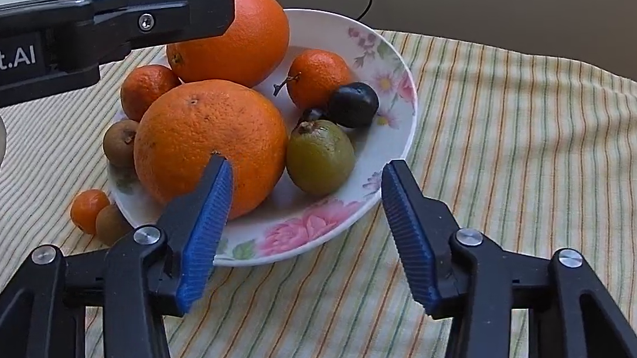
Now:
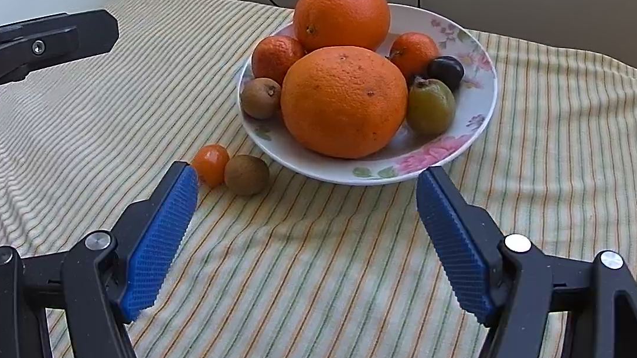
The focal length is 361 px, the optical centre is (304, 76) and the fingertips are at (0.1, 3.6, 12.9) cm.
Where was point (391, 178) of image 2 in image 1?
[247, 259]
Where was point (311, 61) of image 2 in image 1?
[157, 108]
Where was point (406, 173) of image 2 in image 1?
[269, 253]
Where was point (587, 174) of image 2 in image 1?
[543, 238]
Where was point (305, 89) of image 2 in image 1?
[143, 147]
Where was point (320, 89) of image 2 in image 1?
[156, 149]
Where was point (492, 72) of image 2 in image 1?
[413, 103]
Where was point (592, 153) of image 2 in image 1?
[555, 206]
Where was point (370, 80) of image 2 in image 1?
[217, 135]
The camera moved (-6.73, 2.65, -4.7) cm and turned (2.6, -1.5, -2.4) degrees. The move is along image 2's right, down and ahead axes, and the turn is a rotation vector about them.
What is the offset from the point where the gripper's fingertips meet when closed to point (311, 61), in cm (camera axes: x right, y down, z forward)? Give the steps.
Match in image 1: (157, 108)
Lens distortion: small
With the camera's turn undone = (157, 108) rotated by (-2.6, 1.5, 2.4) degrees = (166, 118)
Disparity in x = 166 - 311 = -145 px
Pixels from centre = 166 - 304 = -138 px
Depth = (focal length * move right - pixels from centre * move ahead) / disparity = (361 * (-6.73) - (-138) * (-4.7)) / (-145) = (-2429.53 - 648.6) / (-145) = -3078.13 / (-145) = 21.2 cm
Right of the camera = (x - centre x) * depth / focal length = (311 - 304) * 21.2 / 361 = 0.4 cm
Down from the camera = (y - centre y) * depth / focal length = (61 - 76) * 21.2 / 361 = -0.9 cm
From the fingertips = (right, down, depth) - fingertips = (0.4, -0.9, 21.2) - (0.1, 3.6, 12.9) = (0.3, -4.5, 8.3) cm
Would closing now pinch that exact spot? no
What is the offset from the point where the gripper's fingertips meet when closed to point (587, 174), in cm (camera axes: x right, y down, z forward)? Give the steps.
Match in image 1: (543, 238)
Lens distortion: too large to triangulate
Depth ≈ 17.5 cm
Right of the camera ≈ 18.4 cm
Down from the camera ≈ 6.4 cm
From the fingertips = (right, down, depth) - fingertips = (18.4, 6.4, 17.5) - (0.1, 3.6, 12.9) = (18.3, 2.8, 4.6) cm
Would closing now pinch that exact spot? no
